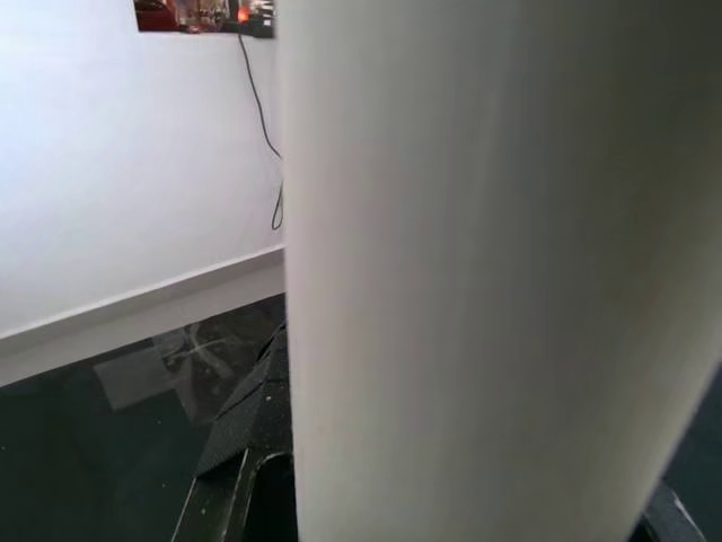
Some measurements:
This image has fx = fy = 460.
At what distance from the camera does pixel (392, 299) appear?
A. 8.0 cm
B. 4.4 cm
B

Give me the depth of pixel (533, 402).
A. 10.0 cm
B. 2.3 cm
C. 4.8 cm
C

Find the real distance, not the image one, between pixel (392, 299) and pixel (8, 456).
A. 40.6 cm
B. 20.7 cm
A

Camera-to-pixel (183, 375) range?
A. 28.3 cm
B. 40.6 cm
B

